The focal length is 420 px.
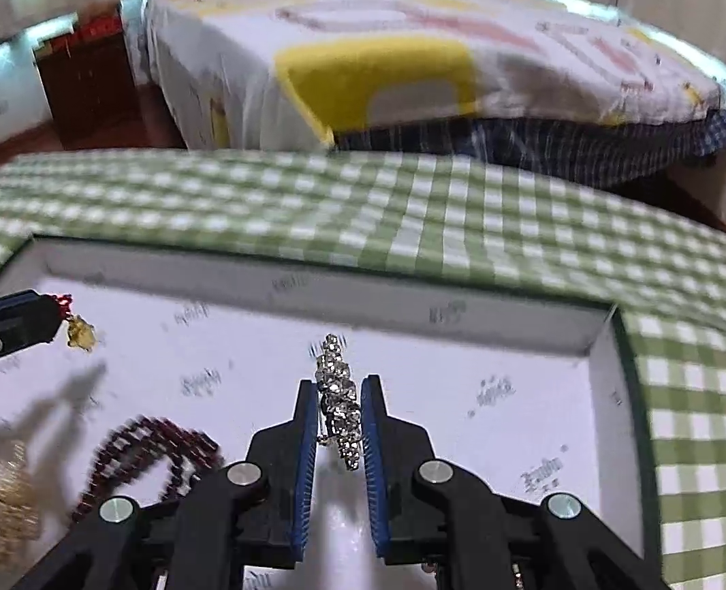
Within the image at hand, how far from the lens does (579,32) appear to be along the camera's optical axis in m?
0.677

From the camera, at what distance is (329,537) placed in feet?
0.425

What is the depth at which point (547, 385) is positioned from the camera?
0.172m

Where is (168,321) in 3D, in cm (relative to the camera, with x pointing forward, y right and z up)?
(19.5, -9.8, -1.4)

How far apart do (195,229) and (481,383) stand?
186 millimetres

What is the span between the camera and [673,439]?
0.152 m

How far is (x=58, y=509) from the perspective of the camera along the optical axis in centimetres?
12.2

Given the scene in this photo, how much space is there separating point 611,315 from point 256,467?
0.525ft

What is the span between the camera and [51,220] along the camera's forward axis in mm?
262

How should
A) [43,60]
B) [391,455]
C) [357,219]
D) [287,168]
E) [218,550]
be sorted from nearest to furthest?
[218,550], [391,455], [357,219], [287,168], [43,60]

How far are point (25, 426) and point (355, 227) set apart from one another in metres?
0.216

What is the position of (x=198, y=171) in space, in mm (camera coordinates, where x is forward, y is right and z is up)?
(314, -134, 102)

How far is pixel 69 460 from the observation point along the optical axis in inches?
5.46

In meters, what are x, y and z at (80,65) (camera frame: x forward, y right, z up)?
(1.357, -1.268, 1.053)

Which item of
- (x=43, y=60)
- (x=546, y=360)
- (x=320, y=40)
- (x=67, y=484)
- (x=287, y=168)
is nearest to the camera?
(x=67, y=484)

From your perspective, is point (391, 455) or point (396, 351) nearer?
point (391, 455)

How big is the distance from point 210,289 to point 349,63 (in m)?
0.259

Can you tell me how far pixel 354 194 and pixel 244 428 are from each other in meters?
0.197

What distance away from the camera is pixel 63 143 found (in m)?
1.556

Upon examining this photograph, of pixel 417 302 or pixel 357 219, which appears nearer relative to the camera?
pixel 417 302

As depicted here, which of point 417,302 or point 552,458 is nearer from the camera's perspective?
point 552,458

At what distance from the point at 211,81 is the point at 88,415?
0.495 m

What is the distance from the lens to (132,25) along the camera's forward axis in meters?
1.549
